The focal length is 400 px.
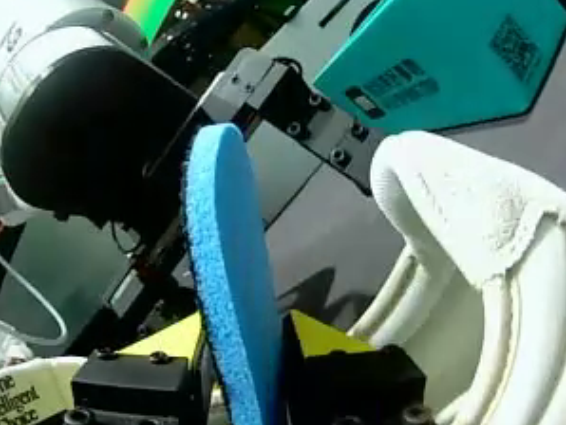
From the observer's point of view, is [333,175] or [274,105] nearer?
[274,105]

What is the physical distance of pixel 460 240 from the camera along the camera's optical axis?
0.077 metres

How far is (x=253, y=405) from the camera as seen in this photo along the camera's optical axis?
0.075 meters

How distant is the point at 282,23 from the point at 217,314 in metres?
2.759

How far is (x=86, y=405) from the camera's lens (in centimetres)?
7.4

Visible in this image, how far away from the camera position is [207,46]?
2540mm

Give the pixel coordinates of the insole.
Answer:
[226,247]

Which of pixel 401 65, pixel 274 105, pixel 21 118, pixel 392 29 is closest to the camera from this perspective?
pixel 21 118

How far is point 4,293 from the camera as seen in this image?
7.740 feet

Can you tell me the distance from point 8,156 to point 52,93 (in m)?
0.027

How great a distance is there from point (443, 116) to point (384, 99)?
0.305ft

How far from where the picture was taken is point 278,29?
8.262 feet

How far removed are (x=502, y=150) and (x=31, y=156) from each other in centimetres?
30.8

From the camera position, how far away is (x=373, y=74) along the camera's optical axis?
42.5cm

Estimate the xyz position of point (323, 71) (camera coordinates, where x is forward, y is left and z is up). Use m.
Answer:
(0.519, -0.057, 0.190)

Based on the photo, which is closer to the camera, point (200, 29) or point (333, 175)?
point (333, 175)

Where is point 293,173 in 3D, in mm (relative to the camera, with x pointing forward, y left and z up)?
(2594, -67, 251)

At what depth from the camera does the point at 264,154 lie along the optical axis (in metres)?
2.545
